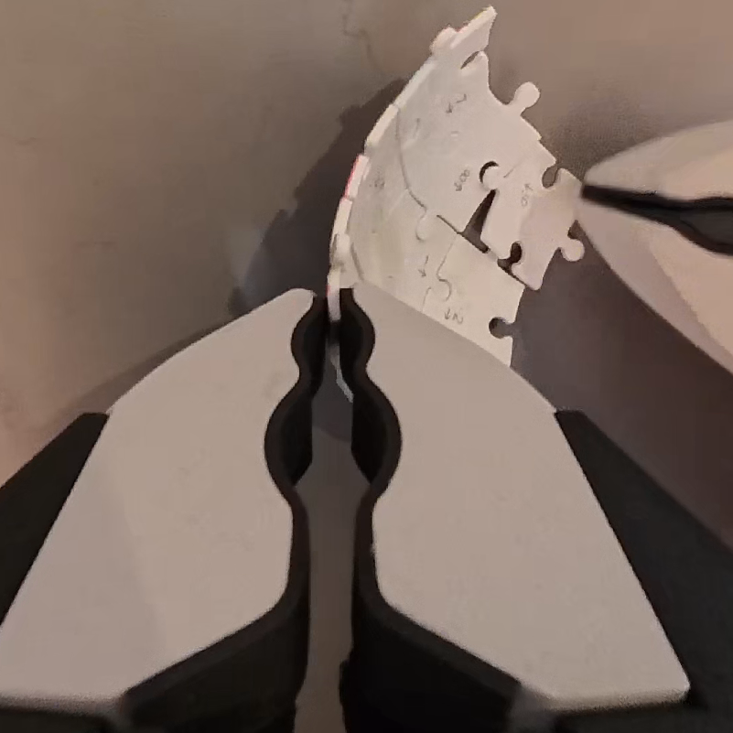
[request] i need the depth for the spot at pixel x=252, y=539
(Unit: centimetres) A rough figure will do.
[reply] Somewhere near 8cm.
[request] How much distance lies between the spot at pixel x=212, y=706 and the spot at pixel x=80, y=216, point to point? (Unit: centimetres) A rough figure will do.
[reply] It's about 11cm.
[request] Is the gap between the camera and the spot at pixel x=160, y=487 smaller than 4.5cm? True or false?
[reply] False
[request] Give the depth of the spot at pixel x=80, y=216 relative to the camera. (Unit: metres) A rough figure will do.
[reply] Depth: 0.15m.
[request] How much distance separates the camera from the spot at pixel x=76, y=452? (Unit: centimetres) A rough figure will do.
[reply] That's 9cm.
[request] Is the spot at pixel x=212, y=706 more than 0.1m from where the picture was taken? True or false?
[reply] False
